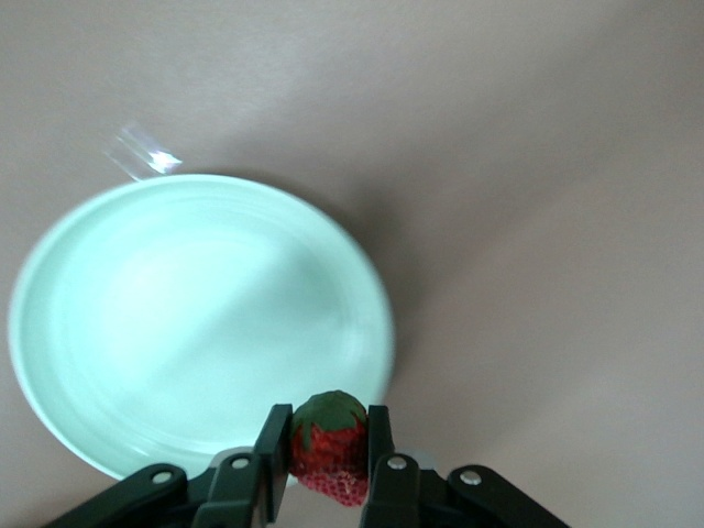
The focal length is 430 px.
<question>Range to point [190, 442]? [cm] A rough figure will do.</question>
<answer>26</answer>
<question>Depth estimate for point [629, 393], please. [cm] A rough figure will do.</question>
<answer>31</answer>
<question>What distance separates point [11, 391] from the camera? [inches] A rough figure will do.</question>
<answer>10</answer>
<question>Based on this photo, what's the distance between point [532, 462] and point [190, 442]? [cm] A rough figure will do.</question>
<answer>24</answer>
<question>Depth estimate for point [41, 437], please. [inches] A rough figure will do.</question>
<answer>10</answer>
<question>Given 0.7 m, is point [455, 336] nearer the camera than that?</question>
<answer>yes</answer>
